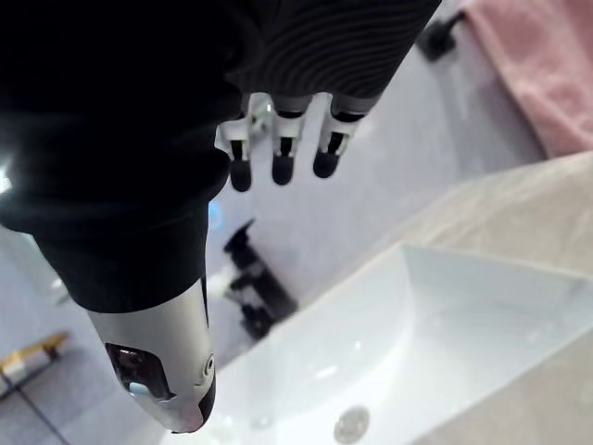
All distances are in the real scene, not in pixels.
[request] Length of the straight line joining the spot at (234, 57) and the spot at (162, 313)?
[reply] roughly 0.056 m
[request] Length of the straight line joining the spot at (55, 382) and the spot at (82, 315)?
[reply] roughly 0.147 m
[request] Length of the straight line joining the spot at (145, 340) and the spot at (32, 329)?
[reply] roughly 0.712 m
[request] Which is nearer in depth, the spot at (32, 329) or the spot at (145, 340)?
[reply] the spot at (145, 340)
